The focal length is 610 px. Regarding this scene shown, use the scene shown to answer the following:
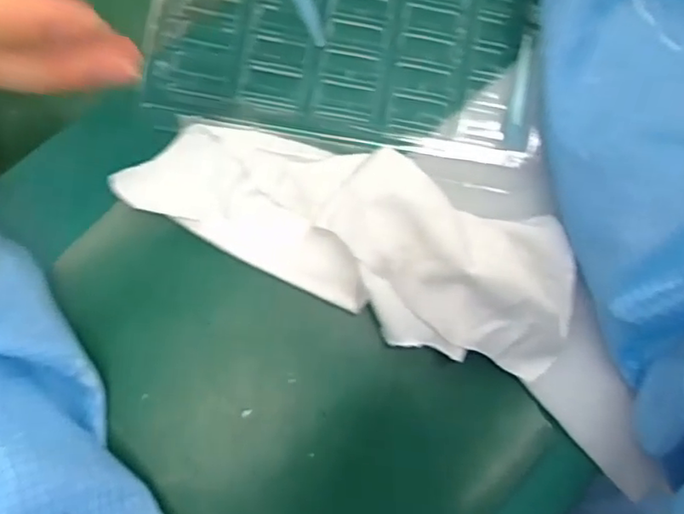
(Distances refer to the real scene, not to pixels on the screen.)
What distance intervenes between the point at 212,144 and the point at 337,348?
0.441 ft

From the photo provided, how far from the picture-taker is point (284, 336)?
35.0 centimetres

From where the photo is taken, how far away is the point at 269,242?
13.33 inches

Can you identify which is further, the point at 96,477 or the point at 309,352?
the point at 309,352

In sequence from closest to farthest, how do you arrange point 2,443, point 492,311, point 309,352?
point 2,443 → point 492,311 → point 309,352

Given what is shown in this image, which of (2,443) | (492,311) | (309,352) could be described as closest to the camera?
(2,443)

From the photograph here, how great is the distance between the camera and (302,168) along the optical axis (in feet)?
1.104

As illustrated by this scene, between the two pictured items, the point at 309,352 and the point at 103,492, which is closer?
the point at 103,492

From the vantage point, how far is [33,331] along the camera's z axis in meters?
0.285

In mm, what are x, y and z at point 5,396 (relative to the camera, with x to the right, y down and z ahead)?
(-153, 63, 277)

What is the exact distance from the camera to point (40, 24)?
0.168 metres

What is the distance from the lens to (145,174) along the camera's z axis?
1.090ft

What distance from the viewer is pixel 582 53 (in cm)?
31.3

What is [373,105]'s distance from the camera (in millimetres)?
336

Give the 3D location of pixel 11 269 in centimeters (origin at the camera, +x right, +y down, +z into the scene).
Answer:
(-15.7, 0.6, 28.9)

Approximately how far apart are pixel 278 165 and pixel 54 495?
0.194 metres

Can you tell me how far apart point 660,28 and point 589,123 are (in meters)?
0.062

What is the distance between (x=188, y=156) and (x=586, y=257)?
22.1 centimetres

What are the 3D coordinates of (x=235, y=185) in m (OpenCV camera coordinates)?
(-0.059, -0.039, 0.338)

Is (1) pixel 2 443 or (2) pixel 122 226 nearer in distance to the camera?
(1) pixel 2 443

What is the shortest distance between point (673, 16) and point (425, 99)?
0.132 m

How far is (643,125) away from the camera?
0.991ft

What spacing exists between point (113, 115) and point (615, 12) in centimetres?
27.2
